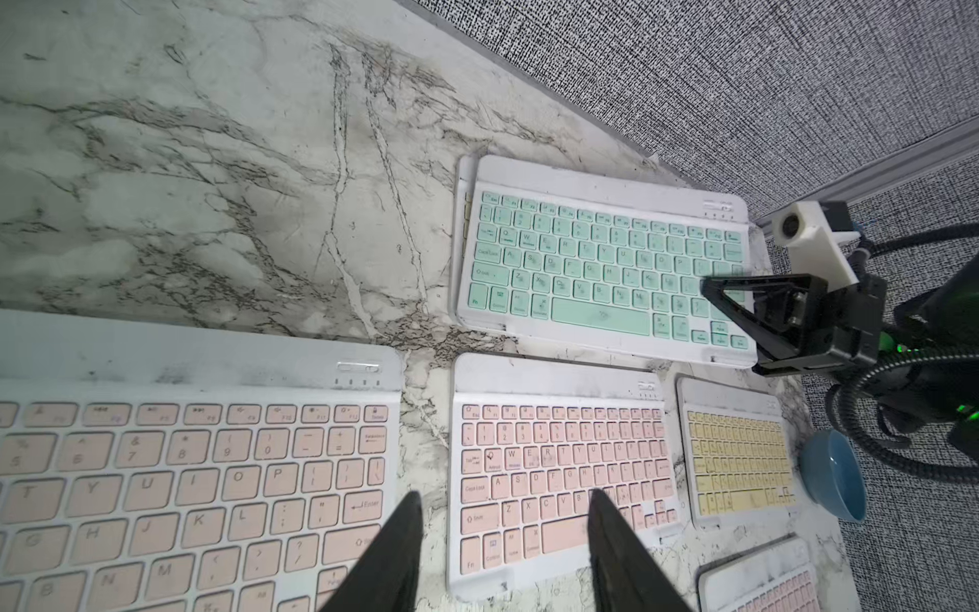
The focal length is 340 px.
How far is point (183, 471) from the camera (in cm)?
16.0
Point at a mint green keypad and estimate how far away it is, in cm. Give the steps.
Position in the image: (566, 264)
Endpoints: (603, 329), (621, 215)
Size in pixels = √((621 − 603)² + (329 − 215)²) = 115 px
Real size ≈ 10.1 cm
Distance = focal length × real size ÷ size in pixels = 340 × 10.1 ÷ 115 = 29.9 cm
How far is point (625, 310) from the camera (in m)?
0.282
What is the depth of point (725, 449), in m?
0.404
